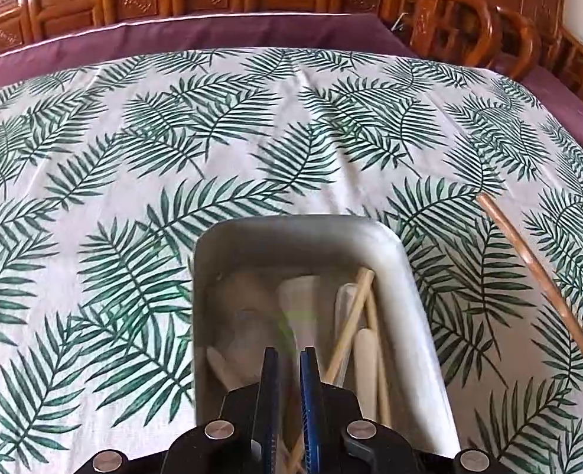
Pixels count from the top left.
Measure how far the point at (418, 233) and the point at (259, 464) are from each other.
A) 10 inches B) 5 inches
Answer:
A) 10 inches
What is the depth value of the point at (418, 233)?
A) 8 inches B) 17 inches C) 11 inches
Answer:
C) 11 inches
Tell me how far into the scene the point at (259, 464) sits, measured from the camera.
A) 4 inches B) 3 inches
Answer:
B) 3 inches
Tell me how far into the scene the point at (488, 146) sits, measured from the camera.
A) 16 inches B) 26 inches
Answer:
A) 16 inches
